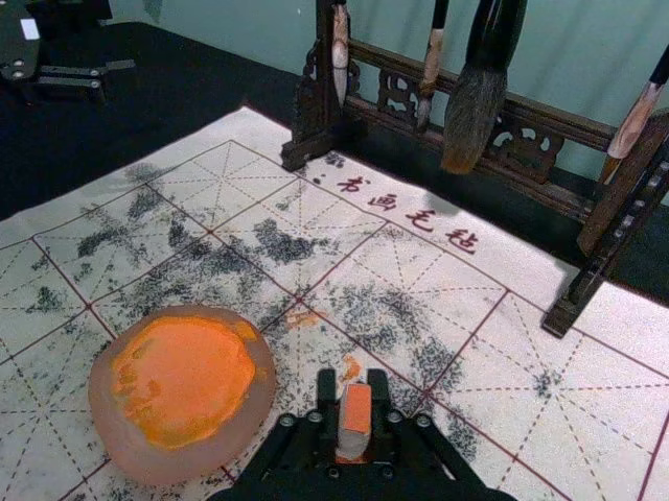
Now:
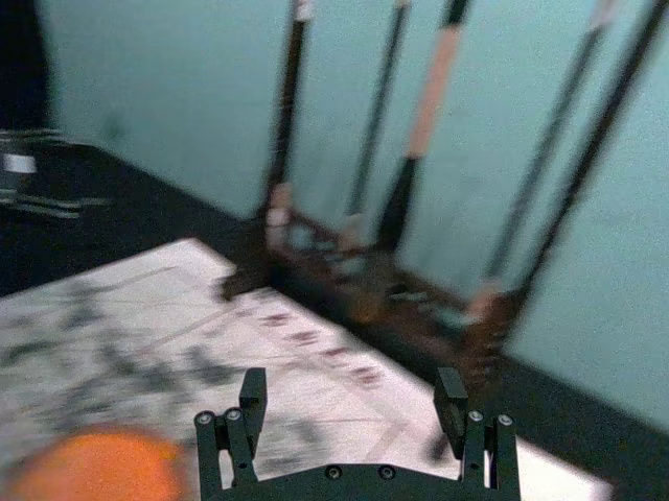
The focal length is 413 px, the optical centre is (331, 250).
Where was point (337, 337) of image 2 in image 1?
[422, 200]
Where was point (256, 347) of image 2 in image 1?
[332, 216]
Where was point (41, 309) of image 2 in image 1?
[107, 197]
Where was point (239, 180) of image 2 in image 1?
[292, 28]
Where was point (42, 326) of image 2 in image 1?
[110, 214]
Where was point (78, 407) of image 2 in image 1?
[156, 291]
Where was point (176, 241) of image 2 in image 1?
[232, 112]
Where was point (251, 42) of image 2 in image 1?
out of view
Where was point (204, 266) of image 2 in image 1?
[262, 136]
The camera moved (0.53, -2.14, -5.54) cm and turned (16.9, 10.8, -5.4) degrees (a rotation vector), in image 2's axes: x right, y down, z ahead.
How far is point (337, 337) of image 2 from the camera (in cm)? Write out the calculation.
Match in image 1: (422, 200)
Lens distortion: small
Corrected for the turn = (422, 200) rotated by (-16.9, -10.8, 5.4) degrees = (341, 328)
Shift in y = 328 - 337 = -9 px, too small to triangulate
Estimated depth ≈ 40.4 cm
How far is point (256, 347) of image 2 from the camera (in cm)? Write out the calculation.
Match in image 1: (332, 216)
Lens distortion: small
Corrected for the turn = (332, 216) rotated by (-16.9, -10.8, 5.4) degrees = (249, 336)
Shift in y = 336 - 347 = -11 px
Pixels from centre = 336 - 250 = 86 px
Depth = (focal length * move down - pixels from centre * move ahead) / shift = (413 * (-2.14) - 86 * (-5.54)) / (-11) = (-883.82 - (-476.44)) / (-11) = -407.38 / (-11) = 37.0 cm
